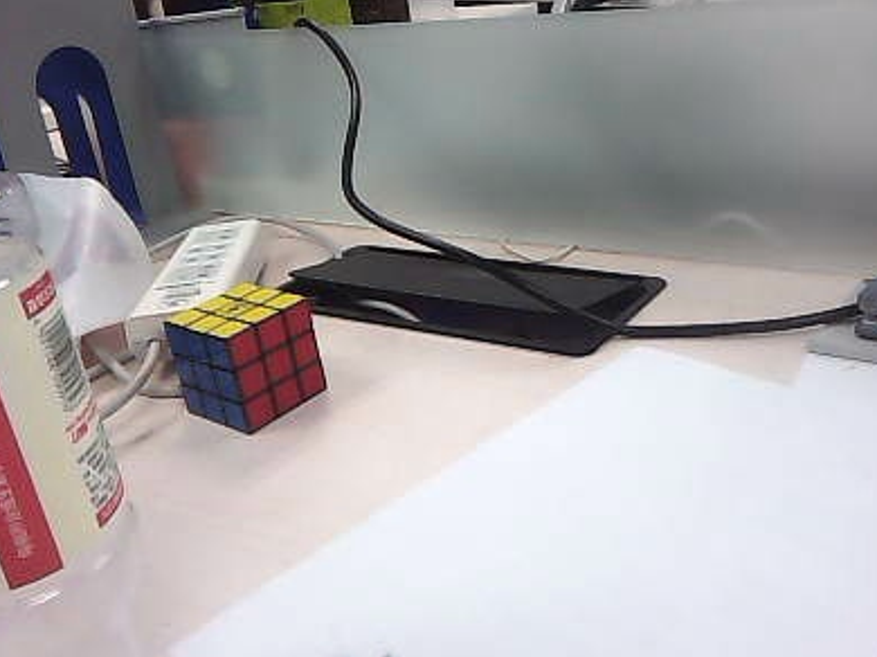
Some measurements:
What's the grasp width for the colour cube? [centimeters] Answer: 7.8 centimeters
closer to camera: the white paper sheet at (633,608) or the white power strip? Answer: The white paper sheet
depth from camera for the colour cube
[centimeters] Answer: 53.6 centimeters
